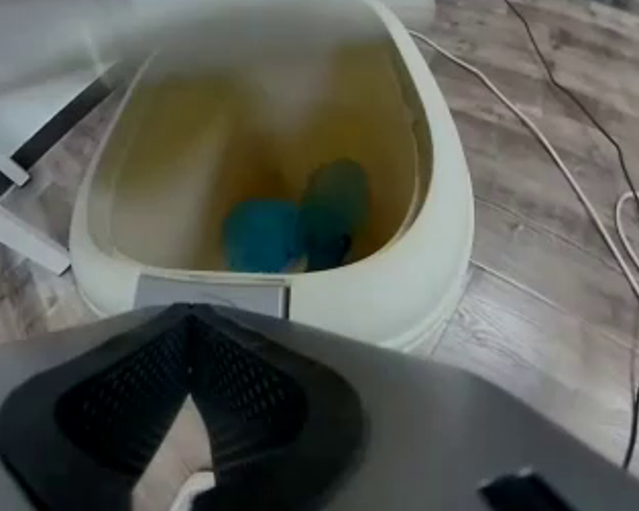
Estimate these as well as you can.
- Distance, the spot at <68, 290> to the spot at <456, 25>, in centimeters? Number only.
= 122.9
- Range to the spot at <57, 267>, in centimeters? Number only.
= 54.6
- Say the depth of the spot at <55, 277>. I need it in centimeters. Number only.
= 57.1
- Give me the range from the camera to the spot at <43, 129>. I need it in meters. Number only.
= 0.710
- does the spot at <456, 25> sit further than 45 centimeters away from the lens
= Yes
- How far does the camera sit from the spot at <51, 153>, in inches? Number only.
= 29.8
